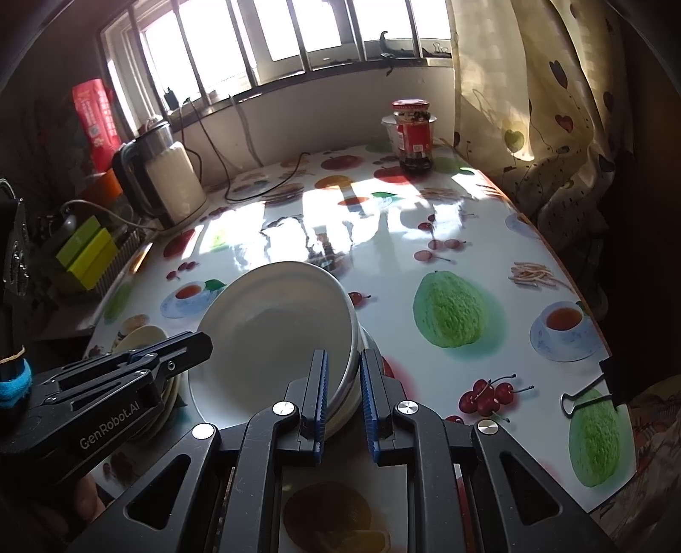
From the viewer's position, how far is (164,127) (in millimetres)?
377

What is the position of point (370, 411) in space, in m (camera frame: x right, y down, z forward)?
(0.010, 0.040, 0.078)

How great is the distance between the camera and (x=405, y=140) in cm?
39.6

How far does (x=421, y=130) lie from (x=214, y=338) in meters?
0.434

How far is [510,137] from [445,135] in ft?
0.735

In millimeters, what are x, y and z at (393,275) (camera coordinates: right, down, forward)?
(57, -14, 277)

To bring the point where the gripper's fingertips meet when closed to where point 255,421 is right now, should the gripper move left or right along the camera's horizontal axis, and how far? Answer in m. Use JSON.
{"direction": "left", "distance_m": 0.027}

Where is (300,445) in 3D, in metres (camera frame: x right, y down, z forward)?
(-0.012, 0.046, 0.066)

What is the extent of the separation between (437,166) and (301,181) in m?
0.277

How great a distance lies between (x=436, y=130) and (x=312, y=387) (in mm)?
716

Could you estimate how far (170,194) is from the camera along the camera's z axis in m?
0.440

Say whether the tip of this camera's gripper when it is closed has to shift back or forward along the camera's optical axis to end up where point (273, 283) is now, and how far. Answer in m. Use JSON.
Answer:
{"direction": "forward", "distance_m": 0.038}

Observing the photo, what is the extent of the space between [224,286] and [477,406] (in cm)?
31.7

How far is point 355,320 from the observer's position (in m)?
0.124

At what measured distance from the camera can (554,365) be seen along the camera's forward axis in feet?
0.546

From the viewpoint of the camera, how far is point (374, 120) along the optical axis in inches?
22.21

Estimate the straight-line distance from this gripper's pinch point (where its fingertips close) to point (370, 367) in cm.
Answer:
2.8

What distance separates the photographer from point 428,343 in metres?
0.217

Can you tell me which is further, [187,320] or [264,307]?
[187,320]

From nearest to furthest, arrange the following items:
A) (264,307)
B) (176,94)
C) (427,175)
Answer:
(264,307), (427,175), (176,94)

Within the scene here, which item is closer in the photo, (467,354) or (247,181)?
(467,354)

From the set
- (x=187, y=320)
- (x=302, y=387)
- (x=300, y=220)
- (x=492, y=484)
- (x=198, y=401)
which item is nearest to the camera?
(x=492, y=484)

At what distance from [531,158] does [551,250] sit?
29.8 cm

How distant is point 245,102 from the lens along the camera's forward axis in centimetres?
51.2

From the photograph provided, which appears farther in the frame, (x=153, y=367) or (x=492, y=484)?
(x=153, y=367)

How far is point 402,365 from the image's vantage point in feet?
0.684

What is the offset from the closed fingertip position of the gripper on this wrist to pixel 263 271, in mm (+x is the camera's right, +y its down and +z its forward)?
(-51, -48, 35)
